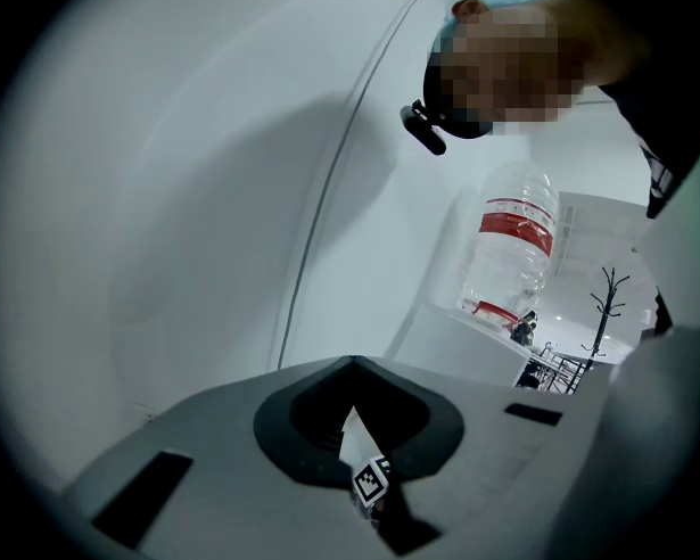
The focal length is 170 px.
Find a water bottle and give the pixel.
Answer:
(512, 241)

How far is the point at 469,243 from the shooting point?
0.462 metres

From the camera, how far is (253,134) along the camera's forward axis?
0.524 feet

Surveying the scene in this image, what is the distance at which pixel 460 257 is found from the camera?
1.550 ft

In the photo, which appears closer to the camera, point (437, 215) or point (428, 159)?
point (428, 159)

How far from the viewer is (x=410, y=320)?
0.443m

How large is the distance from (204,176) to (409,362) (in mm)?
541

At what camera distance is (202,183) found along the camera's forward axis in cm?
15.1

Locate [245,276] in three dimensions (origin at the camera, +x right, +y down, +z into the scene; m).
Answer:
(-0.144, -0.005, 0.216)

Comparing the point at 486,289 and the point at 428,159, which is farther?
the point at 486,289

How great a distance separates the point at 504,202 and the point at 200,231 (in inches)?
24.49

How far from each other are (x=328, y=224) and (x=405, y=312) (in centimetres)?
29.5

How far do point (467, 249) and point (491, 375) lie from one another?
14.29 inches

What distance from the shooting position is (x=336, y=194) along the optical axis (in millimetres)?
243

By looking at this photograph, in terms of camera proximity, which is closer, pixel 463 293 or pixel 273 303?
pixel 273 303

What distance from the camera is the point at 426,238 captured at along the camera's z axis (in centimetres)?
37.4

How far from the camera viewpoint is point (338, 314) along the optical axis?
0.317m

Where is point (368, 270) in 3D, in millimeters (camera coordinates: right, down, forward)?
(34, -18, 319)
